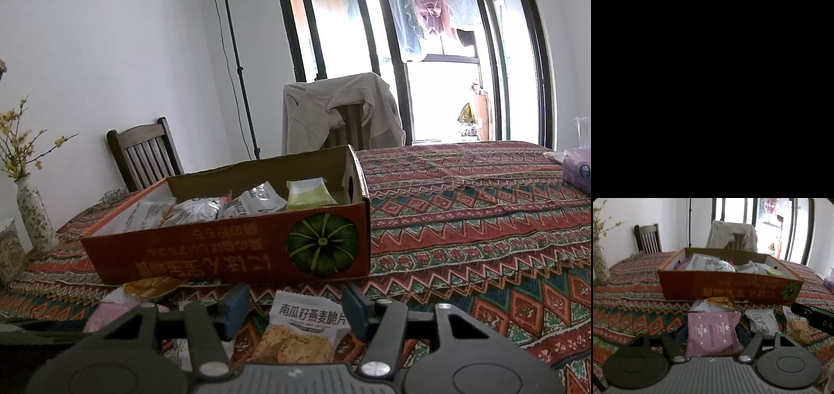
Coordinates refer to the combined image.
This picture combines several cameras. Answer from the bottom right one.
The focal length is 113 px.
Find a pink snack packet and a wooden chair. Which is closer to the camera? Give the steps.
Pink snack packet: at (713, 332), depth ~ 12.7 cm
Wooden chair: at (647, 238), depth ~ 76.1 cm
Depths: 12.7 < 76.1
Closer to the camera: pink snack packet
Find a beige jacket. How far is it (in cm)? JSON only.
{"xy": [732, 235], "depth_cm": 103.5}
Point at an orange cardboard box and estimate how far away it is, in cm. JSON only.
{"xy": [728, 288], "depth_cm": 21.5}
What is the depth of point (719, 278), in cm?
20.1
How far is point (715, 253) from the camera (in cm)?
39.0
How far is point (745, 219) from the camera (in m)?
1.603
